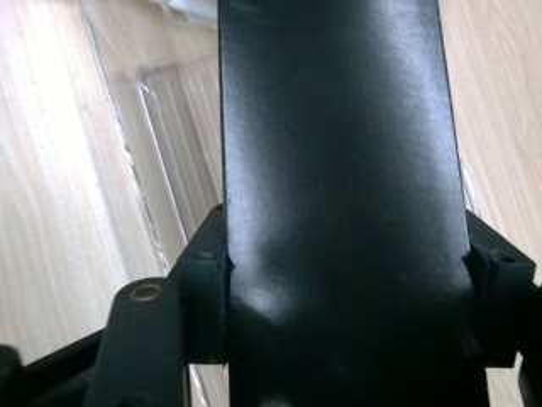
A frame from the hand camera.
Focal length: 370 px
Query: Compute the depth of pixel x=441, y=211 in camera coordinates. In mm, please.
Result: About 76 mm
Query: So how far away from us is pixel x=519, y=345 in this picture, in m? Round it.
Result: About 0.07 m
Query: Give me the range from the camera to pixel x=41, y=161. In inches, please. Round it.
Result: About 9 in
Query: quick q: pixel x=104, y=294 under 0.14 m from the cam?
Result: No
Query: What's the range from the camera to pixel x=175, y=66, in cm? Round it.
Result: About 25 cm
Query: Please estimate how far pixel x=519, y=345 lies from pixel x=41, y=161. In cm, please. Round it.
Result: About 26 cm
